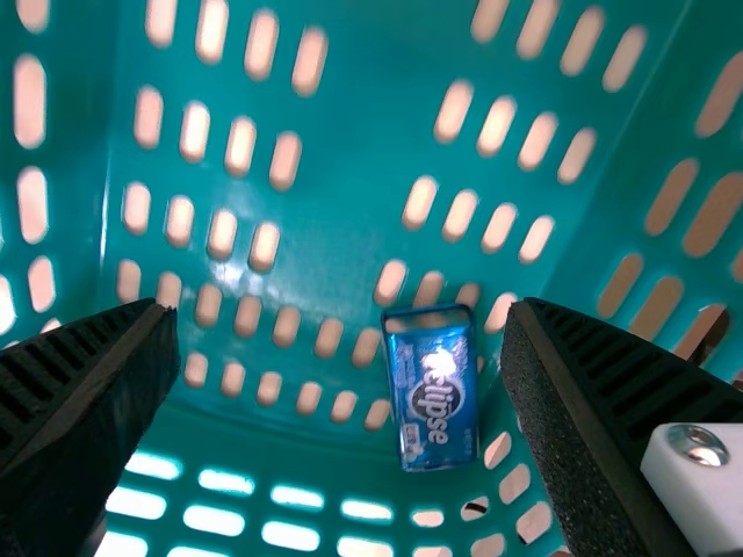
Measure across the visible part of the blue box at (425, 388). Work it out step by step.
Actual size ≈ 3.6 cm
Edges: (392, 392), (475, 383)
Size in pixels = √((475 - 392)² + (392 - 383)²) = 83 px
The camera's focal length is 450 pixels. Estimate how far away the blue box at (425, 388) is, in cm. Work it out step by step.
Distance from the camera = focal length · actual size / size in pixels = 450 · 3.6 / 83 = 19.5 cm
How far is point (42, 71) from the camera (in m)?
0.135
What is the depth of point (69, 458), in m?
0.071
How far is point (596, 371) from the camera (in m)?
0.088
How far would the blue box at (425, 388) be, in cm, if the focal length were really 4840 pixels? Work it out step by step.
Distance from the camera = focal length · actual size / size in pixels = 4840 · 3.6 / 83 = 209.9 cm
